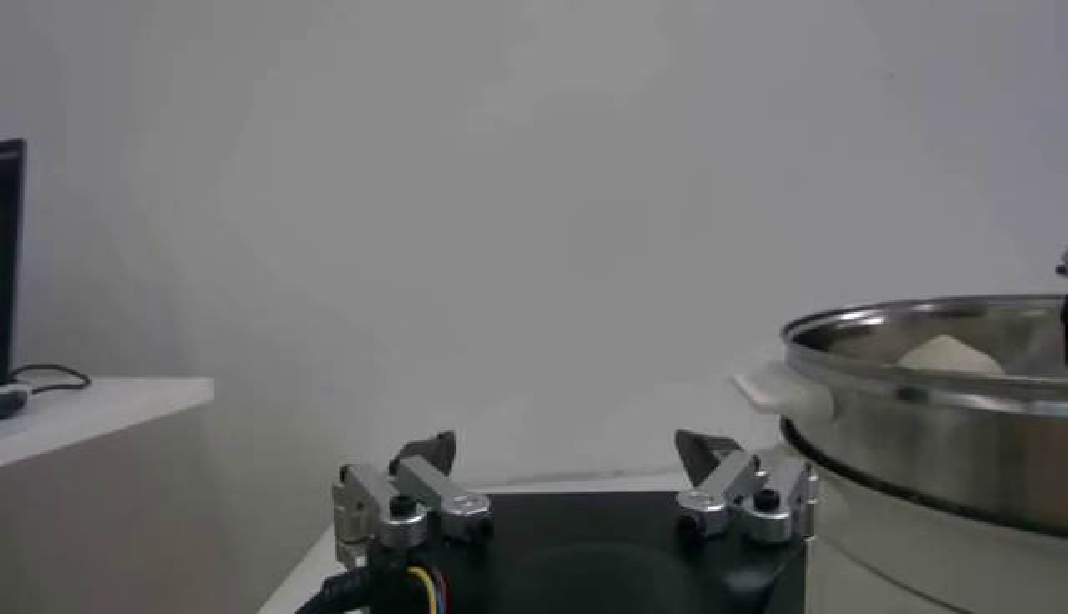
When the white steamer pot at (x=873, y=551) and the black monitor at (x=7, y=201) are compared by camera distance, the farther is the black monitor.
